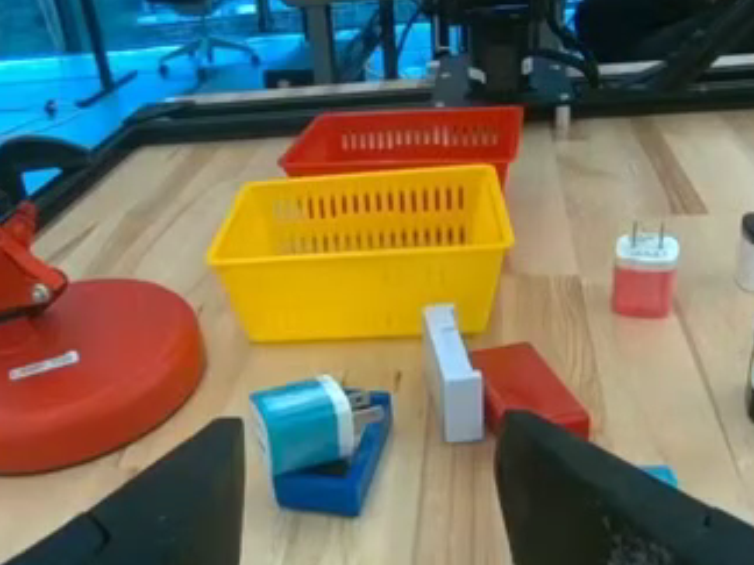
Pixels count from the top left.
### Suppose a detector swapped the horizontal pixel positions of the blue block at (313,489) and the red block at (524,387), with x growing rightward. Would the x-value it gives the blue block at (313,489) be too large or too small?
too large

### Which side of the red block at (524,387) needs a block so the blue block at (313,489) can't slide sideways into it, right or left, from the camera's view?
left

